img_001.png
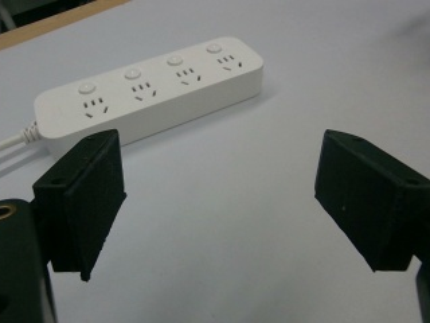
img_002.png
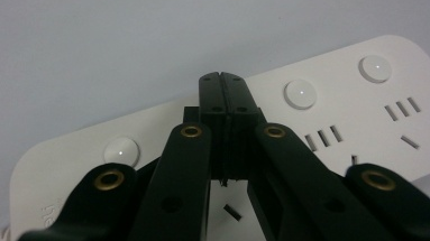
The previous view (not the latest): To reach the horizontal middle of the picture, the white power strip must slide right.
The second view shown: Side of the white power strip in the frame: right.
